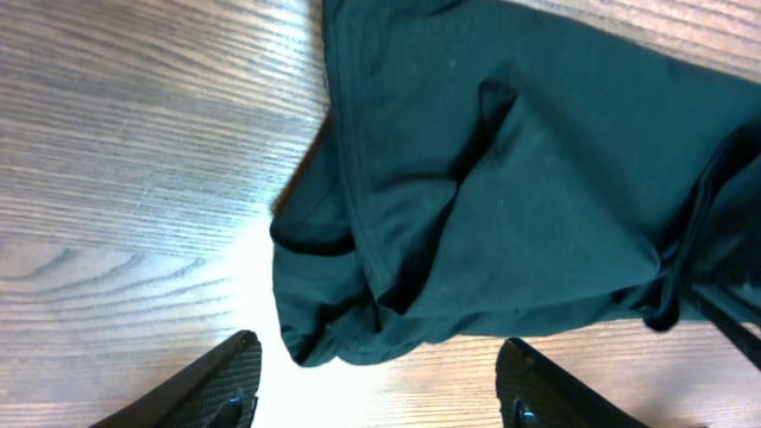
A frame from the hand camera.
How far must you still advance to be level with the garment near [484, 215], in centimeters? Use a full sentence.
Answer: The remaining forward travel before the fingers are even with the garment near [484, 215] is 12.8 centimeters.
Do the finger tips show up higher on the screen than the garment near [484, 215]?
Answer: No.
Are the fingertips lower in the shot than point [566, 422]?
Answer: No.
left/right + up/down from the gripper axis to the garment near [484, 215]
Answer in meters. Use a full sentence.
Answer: It's 0.059 meters right and 0.026 meters down in the gripper's frame.
